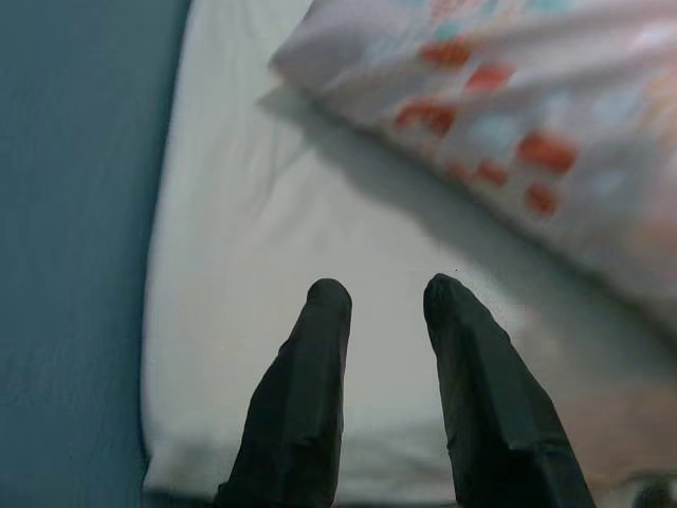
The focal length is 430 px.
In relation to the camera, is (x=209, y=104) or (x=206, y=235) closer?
(x=206, y=235)

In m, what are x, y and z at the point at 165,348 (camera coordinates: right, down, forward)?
(-0.126, 0.067, 0.307)

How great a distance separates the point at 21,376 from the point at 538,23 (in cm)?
37.6

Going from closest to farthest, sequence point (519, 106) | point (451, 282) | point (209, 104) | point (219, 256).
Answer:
point (451, 282) < point (519, 106) < point (219, 256) < point (209, 104)

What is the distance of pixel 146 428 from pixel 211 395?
4.6 centimetres

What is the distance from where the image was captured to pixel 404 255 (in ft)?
1.119

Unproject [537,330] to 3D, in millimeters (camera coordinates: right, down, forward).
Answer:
(130, 51, 286)

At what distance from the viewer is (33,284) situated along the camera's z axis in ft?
0.887

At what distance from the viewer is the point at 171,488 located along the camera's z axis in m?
0.270

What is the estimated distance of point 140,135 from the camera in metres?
0.473

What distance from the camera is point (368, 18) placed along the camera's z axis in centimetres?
34.6

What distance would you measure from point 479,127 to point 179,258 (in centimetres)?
25.4

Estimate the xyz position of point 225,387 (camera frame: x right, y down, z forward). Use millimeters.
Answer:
(-77, 88, 284)

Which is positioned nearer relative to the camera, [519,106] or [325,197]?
[519,106]

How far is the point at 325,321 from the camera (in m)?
0.085

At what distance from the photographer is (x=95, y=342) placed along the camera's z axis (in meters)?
0.318

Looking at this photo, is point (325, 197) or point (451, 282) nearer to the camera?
point (451, 282)

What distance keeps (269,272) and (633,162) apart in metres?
0.252

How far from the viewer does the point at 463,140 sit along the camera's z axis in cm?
29.5

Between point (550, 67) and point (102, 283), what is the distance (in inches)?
13.95

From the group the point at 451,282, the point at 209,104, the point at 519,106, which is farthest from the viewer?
the point at 209,104

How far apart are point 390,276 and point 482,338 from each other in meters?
0.255

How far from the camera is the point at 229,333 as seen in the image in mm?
314
